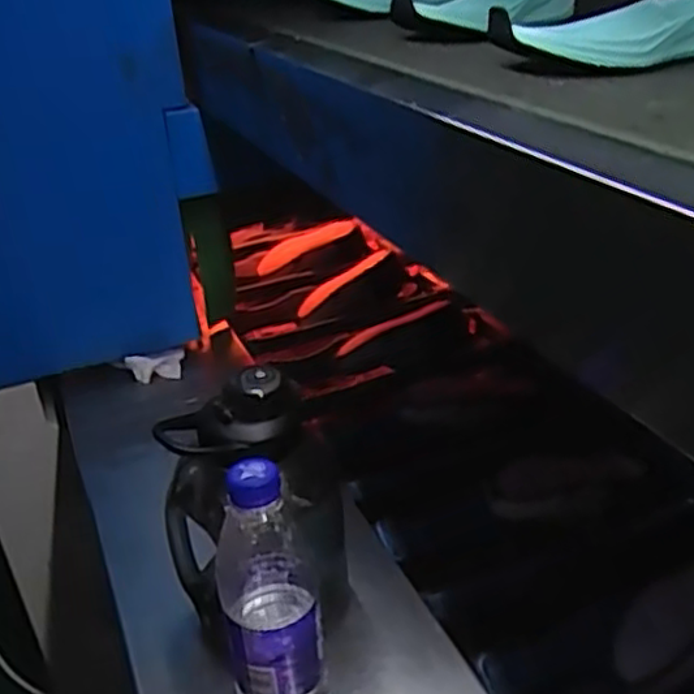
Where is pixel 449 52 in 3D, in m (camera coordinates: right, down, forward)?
(0.087, -0.247, 0.670)

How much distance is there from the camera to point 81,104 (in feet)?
3.08

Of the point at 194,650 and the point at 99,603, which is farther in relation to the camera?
the point at 99,603

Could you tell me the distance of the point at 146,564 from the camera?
70.9cm

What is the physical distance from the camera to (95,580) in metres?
1.19

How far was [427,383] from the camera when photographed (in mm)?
984

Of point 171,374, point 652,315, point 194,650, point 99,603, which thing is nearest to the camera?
point 652,315

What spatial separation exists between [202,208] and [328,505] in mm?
541

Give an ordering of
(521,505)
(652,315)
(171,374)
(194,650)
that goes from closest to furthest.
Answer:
(652,315) < (194,650) < (521,505) < (171,374)

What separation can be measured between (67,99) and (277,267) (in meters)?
0.64

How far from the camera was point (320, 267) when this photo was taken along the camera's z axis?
1411 millimetres

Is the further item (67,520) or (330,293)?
(330,293)

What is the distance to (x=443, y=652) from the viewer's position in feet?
2.05

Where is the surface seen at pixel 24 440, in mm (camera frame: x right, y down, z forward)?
(-430, 125, 1075)

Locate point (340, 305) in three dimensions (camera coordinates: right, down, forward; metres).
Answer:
(-0.010, -0.067, 1.288)

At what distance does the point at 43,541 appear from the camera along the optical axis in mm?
1171

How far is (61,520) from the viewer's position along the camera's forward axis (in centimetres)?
114.0

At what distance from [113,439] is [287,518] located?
464 millimetres

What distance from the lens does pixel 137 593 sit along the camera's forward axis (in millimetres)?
689

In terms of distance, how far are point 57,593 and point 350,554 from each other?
67.1cm

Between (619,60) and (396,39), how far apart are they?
240 millimetres

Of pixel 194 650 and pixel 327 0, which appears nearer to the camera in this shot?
pixel 194 650

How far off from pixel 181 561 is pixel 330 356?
1.685 ft
